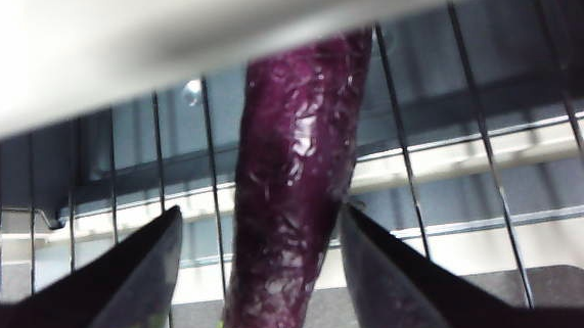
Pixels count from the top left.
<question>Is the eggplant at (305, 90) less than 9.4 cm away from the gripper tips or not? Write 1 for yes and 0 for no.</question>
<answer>1</answer>
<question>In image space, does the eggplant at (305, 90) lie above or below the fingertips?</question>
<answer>above</answer>
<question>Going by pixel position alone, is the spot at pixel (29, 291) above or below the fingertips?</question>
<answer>below</answer>
